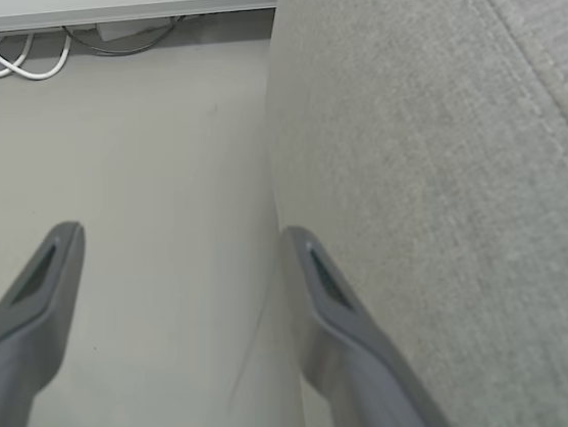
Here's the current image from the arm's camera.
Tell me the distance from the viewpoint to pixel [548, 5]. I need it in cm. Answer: About 15.6 centimetres.
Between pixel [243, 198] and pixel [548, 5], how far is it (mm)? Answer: Close to 402 millimetres.
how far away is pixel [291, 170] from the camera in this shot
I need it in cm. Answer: That's 30.8 centimetres.
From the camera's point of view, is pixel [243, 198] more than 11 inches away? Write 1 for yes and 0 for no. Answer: 1
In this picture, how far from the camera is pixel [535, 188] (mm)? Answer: That's 133 millimetres.
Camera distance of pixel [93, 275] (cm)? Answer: It's about 46.2 centimetres away.
